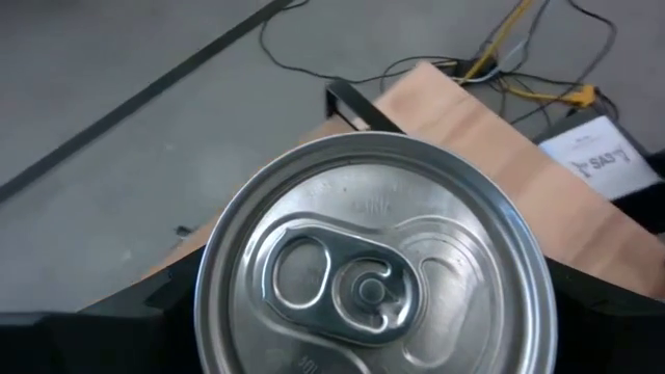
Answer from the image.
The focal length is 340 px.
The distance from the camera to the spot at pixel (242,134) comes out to 1.35 m.
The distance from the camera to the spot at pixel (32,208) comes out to 1.30 m.
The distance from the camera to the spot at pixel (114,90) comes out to 1.44 m.
